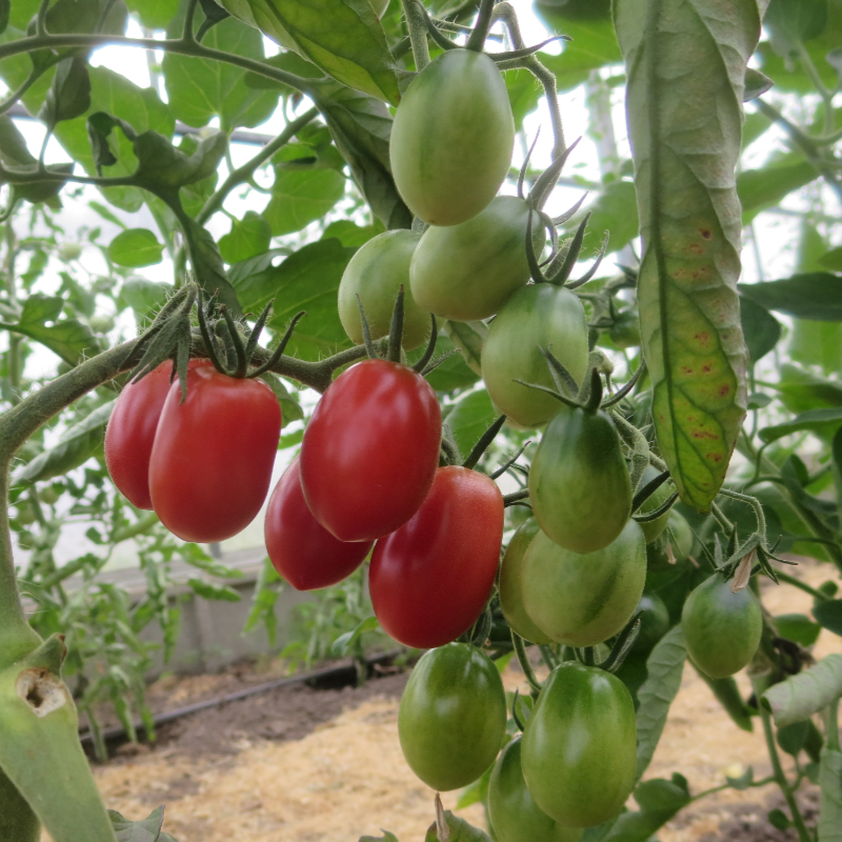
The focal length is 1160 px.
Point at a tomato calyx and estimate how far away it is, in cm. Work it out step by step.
Position in the image: (234, 342)
Opposite edges: (199, 325), (280, 356)
Span in pixels = sqrt((280 - 199)^2 + (356 - 325)^2) = 87 px
True span ≈ 2.4 cm
Depth = focal length * true span / span in pixels = 1160 * 2.4 / 87 = 32.0 cm
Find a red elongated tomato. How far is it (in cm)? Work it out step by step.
Position in the image: (440, 561)
Opposite edges: (400, 641), (482, 475)
Span in pixels = sqrt((482 - 400)^2 + (641 - 475)^2) = 185 px
True span ≈ 5.3 cm
Depth = focal length * true span / span in pixels = 1160 * 5.3 / 185 = 33.2 cm
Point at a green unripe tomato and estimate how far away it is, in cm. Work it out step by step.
Position in the image: (453, 138)
Opposite edges: (436, 224), (469, 49)
Span in pixels = sqrt((469 - 436)^2 + (224 - 49)^2) = 178 px
True span ≈ 4.4 cm
Depth = focal length * true span / span in pixels = 1160 * 4.4 / 178 = 28.7 cm
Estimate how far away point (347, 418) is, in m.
0.313
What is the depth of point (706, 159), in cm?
26.0
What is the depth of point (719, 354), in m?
0.271
